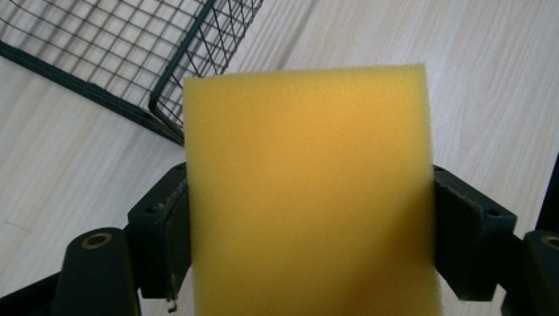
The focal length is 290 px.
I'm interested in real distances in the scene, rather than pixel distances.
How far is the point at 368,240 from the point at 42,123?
0.222 m

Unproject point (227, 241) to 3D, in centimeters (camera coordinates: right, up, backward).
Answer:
(-1.5, -2.3, -8.0)

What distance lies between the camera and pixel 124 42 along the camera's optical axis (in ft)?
0.664

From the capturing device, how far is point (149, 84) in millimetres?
200

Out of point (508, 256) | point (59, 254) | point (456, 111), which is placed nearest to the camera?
point (508, 256)

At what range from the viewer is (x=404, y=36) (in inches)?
8.66

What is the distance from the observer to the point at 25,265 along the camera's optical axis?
0.599 ft

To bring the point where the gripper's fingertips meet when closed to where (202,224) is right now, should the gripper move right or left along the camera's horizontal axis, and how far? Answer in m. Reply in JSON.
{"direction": "left", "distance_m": 0.032}

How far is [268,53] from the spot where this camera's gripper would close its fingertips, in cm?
13.0

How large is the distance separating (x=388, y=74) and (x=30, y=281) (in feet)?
0.781

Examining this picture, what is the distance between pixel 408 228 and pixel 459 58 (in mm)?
200

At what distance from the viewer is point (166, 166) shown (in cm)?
19.6

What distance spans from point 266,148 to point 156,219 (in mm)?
33

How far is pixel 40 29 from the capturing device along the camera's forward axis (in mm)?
199

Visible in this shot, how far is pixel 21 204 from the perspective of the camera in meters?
0.186

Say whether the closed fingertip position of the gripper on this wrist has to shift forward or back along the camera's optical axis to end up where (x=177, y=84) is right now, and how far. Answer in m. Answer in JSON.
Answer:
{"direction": "forward", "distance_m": 0.088}

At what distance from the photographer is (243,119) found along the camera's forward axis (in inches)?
3.10

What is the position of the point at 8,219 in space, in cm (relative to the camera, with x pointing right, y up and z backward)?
(-17.6, -4.0, -18.5)

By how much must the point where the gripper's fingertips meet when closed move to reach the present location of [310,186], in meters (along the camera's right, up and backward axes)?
(-0.001, 0.000, 0.034)

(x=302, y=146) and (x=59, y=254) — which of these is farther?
(x=59, y=254)

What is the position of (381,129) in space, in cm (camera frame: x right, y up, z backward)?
(2.8, 0.8, -7.9)

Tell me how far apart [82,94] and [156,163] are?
7.1 cm

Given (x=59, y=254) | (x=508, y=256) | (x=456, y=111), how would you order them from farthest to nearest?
(x=456, y=111) → (x=59, y=254) → (x=508, y=256)

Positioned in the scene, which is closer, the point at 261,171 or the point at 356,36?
the point at 261,171

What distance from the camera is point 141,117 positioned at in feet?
0.641

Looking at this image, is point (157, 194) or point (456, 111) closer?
point (157, 194)

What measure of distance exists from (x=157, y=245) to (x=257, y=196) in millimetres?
27
